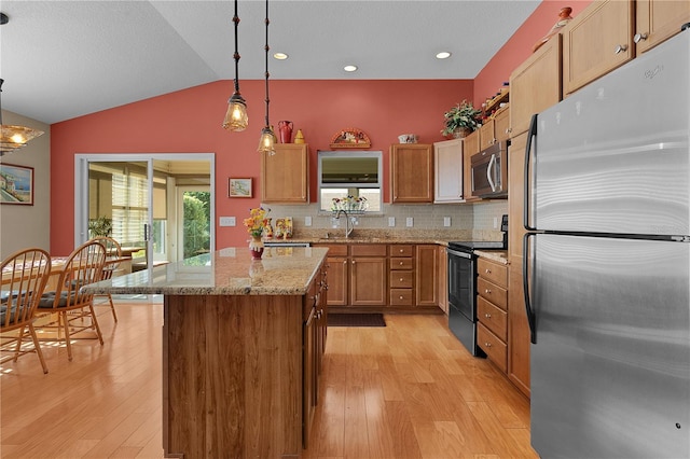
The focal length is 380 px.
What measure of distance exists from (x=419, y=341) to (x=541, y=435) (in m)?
1.96

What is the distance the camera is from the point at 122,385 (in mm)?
2625

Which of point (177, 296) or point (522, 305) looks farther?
point (522, 305)

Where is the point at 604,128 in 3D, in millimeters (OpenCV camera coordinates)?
(884, -344, 1290)

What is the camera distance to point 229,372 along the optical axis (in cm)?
169

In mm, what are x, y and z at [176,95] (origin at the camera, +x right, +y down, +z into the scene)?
(-2334, -1857, 5234)

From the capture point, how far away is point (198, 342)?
1687 mm

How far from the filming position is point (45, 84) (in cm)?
429

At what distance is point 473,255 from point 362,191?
231cm

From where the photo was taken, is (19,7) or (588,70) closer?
(588,70)

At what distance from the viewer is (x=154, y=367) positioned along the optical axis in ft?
9.61

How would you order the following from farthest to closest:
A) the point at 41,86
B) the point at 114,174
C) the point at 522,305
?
the point at 114,174, the point at 41,86, the point at 522,305

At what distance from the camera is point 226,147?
207 inches

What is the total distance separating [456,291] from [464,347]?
530 mm

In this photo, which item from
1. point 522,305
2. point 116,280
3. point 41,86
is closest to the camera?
point 116,280

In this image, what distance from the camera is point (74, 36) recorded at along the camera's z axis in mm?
3627

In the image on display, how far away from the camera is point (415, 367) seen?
296cm

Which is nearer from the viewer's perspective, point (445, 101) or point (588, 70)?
point (588, 70)

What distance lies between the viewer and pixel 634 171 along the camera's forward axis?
3.76 feet

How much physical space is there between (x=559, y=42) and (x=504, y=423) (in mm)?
2134

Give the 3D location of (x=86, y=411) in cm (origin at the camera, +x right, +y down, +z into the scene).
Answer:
(-155, 109, 227)

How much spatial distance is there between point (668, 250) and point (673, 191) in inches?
6.4

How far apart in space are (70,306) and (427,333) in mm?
3293
